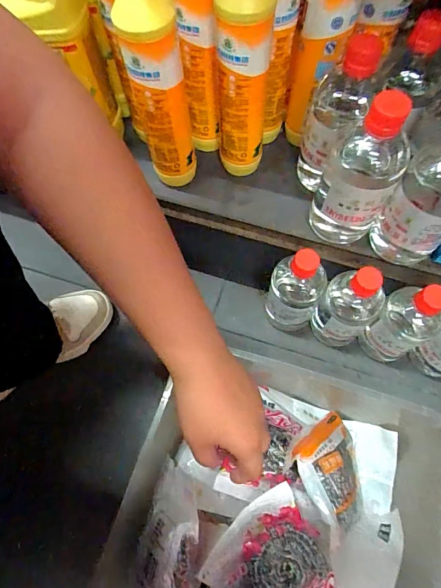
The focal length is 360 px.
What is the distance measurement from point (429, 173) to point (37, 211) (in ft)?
1.054

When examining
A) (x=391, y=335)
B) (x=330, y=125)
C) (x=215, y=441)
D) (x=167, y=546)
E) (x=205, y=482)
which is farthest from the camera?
(x=391, y=335)

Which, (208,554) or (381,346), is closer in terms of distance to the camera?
(208,554)

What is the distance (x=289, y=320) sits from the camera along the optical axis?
0.513 metres

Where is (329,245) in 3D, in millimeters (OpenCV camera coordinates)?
(132, -59, 439)

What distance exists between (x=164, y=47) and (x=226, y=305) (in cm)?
36.1

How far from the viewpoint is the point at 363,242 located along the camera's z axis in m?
0.424

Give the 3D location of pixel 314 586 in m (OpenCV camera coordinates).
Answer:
(0.085, 0.266, 0.331)

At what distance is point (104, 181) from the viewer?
21.8 centimetres

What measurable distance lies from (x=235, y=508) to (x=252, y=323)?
0.847 ft

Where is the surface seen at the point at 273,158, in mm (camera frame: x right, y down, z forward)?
(73, -185, 499)

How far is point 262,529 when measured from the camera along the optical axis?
363 millimetres

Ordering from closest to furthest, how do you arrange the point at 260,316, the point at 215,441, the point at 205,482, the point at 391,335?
the point at 215,441 < the point at 205,482 < the point at 391,335 < the point at 260,316

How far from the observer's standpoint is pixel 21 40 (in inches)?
7.08

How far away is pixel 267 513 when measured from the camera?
375mm

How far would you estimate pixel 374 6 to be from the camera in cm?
34.9

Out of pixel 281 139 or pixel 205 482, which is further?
pixel 281 139

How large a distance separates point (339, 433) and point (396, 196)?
25.7 centimetres

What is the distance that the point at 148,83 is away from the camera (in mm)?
332

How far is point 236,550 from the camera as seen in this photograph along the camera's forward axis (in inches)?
13.92

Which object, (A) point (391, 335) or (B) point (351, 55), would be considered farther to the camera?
(A) point (391, 335)

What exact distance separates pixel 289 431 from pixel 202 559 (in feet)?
0.500

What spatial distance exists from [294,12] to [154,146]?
188 mm
